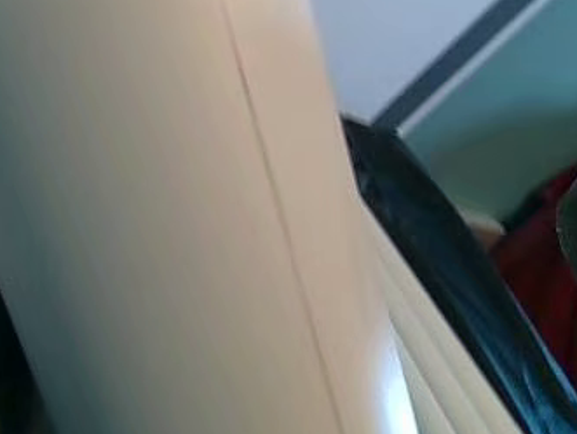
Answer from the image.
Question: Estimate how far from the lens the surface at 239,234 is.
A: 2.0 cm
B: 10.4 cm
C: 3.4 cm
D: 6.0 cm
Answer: D

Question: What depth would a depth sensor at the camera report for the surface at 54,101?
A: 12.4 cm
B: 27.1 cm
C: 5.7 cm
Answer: C

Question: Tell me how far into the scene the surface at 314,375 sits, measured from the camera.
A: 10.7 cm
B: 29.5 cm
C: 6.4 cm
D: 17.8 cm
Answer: C

